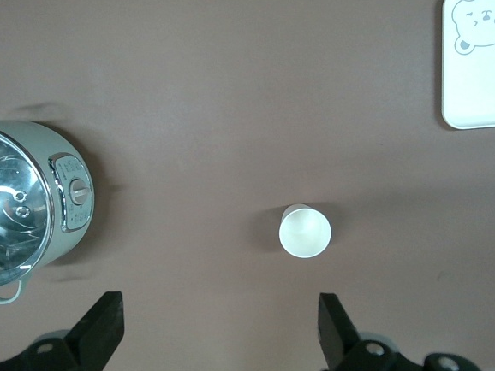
Robot, how far are your fingertips from the cup at pixel <304, 229>?
Options: 0.51m | 0.75m | 0.34m
0.34m
